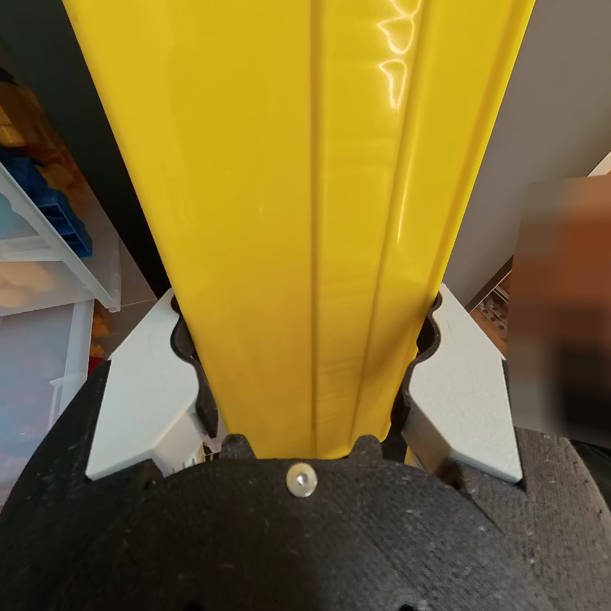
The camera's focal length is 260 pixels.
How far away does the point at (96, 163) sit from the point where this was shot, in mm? 182 millimetres.
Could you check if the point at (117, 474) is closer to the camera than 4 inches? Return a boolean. True
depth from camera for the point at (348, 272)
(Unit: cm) 9.8 centimetres.
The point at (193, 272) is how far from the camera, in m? 0.088 metres.
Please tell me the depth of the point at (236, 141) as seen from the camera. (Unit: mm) 71 millimetres.
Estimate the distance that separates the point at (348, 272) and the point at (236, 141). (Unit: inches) 2.2 inches.
